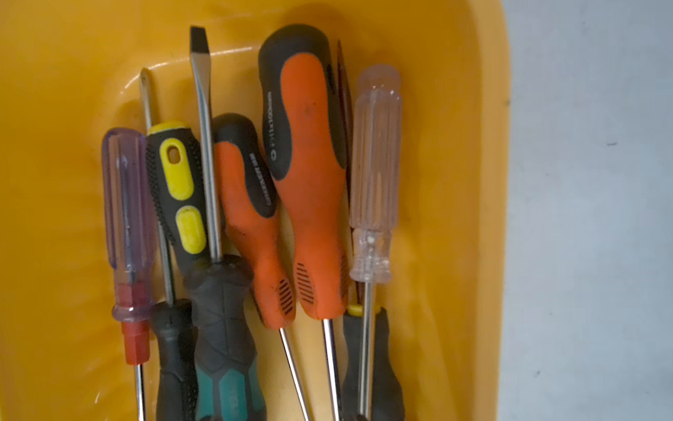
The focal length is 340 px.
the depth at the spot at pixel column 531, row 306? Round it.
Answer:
Relative to the camera, the spot at pixel column 531, row 306 sits at a depth of 15 centimeters.
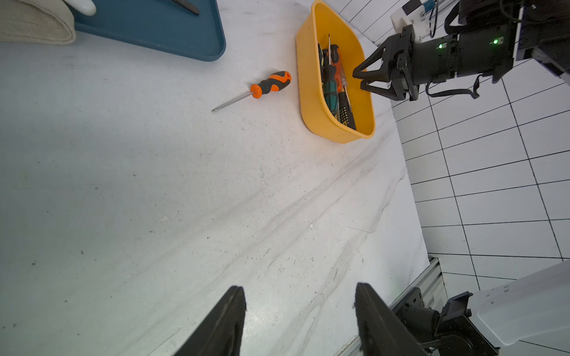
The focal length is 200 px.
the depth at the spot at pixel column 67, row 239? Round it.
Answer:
Relative to the camera, the spot at pixel column 67, row 239 sits at a depth of 16 centimeters.
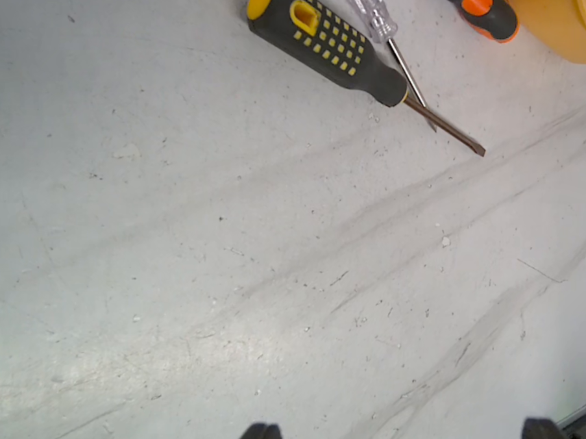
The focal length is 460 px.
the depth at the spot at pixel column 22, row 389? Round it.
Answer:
Relative to the camera, the spot at pixel column 22, row 389 sits at a depth of 20 centimeters.
